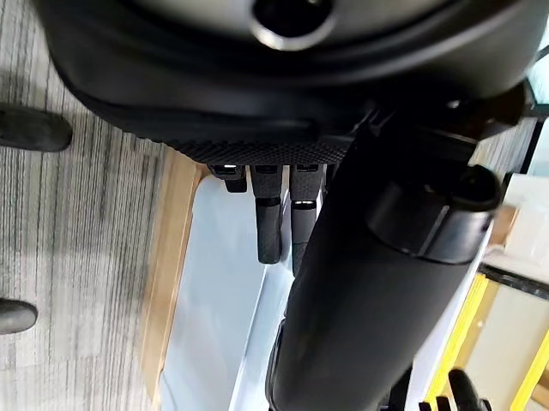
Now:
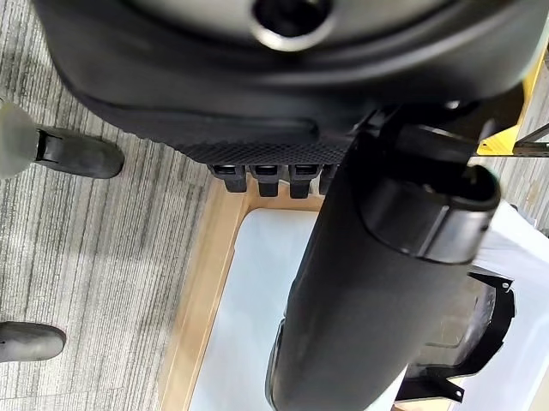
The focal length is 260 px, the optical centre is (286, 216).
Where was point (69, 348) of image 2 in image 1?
[42, 322]
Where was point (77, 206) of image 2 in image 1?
[29, 181]
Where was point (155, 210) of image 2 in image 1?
[111, 182]
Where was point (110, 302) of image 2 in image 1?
[76, 275]
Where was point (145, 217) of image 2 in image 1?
[101, 190]
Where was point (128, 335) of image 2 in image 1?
[99, 305]
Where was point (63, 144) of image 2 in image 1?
[5, 118]
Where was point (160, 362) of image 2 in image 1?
[136, 328]
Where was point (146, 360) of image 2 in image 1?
[121, 327]
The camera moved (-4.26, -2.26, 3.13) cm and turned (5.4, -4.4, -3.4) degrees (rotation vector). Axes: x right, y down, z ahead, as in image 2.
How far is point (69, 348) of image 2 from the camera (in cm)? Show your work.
Same point in image 1: (42, 322)
Lens distortion: small
Corrected for the turn = (42, 322) rotated by (-5.4, 4.4, 3.4) degrees = (62, 329)
Shift in y = 329 - 348 = -19 px
Pixels from centre = 329 - 216 = 113 px
Depth = (focal length × move down - pixels from centre × move ahead) / shift = (260 × (-2.26) - 113 × 3.13) / (-19) = (-587.6 - 353.69) / (-19) = -941.29 / (-19) = 49.5 cm
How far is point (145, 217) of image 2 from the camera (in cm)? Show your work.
Same point in image 1: (101, 190)
Lens distortion: small
Corrected for the turn = (101, 190) rotated by (-5.4, 4.4, 3.4) degrees = (132, 206)
Shift in x = 132 - 145 = -13 px
Pixels from centre = 132 - 286 = -154 px
Depth = (focal length × move right - pixels from centre × move ahead) / shift = (260 × (-4.26) - (-154) × 3.13) / (-13) = (-1107.6 - (-482.02)) / (-13) = -625.58 / (-13) = 48.1 cm
